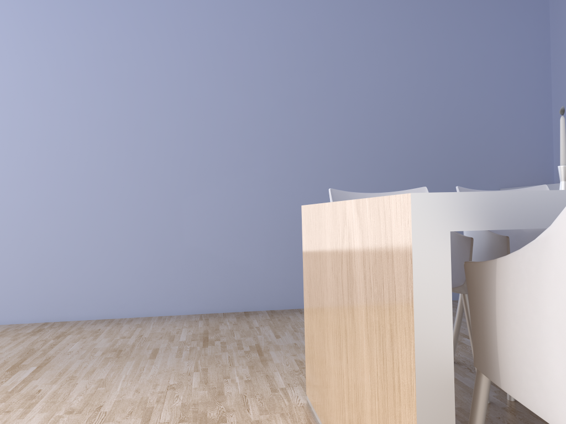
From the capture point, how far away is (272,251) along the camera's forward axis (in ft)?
11.5

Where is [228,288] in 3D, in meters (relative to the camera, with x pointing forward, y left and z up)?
(3.47, 0.39, -0.54)

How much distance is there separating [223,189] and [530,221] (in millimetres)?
2756

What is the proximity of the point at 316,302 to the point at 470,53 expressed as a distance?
2.95 metres

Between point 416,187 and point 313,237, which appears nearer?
point 313,237

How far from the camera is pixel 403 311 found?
0.87 meters

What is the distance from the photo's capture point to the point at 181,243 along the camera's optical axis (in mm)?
3422

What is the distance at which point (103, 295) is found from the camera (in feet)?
11.0

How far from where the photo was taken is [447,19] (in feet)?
12.2

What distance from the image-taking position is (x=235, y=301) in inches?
137

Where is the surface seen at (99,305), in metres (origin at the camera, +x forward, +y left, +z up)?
(3.34, 1.25, -0.64)

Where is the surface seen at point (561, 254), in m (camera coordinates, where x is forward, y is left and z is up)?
(0.70, -0.40, -0.06)

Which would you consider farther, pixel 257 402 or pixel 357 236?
pixel 257 402

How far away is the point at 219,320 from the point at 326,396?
1819mm

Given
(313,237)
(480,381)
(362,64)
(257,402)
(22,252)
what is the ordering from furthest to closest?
(362,64) > (22,252) > (257,402) > (313,237) > (480,381)

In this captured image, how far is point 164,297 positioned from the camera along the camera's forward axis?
11.2 feet

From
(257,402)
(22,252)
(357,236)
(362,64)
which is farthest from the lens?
(362,64)

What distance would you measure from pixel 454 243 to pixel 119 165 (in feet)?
7.72

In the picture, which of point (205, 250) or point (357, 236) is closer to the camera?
point (357, 236)

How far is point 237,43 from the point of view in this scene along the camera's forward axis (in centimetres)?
349

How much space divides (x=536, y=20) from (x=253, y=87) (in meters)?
2.30

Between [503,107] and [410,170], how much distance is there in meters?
0.91

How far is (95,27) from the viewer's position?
132 inches
